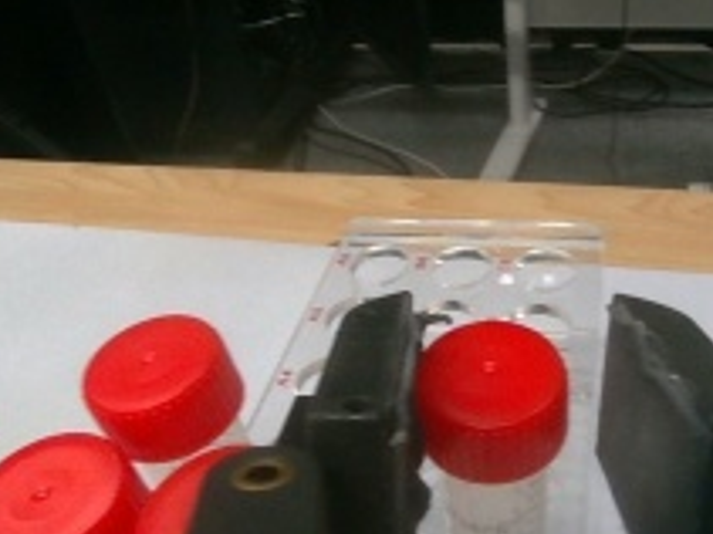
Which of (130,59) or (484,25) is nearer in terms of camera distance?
(130,59)

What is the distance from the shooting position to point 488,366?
85 millimetres

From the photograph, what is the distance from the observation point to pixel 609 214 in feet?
1.21

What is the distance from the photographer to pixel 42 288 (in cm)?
36.7

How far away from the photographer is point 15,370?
0.32 metres

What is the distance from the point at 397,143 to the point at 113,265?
1471 millimetres

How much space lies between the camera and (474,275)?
205mm

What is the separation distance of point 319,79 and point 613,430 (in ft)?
6.50

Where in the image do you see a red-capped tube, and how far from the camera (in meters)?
(491, 400), 0.081 meters

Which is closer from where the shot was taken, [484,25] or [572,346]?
[572,346]

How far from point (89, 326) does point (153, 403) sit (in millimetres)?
252

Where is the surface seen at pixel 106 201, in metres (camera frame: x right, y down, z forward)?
(-0.151, -0.039, 0.474)

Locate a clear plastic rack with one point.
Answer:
[468, 278]

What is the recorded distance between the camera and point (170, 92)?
156.5 cm

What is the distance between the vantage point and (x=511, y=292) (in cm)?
19.7

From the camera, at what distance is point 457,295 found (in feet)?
0.66

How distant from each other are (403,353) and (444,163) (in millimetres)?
1627

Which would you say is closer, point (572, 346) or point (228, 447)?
point (228, 447)

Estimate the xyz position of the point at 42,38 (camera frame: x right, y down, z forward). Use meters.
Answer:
(-0.597, -0.435, 1.518)
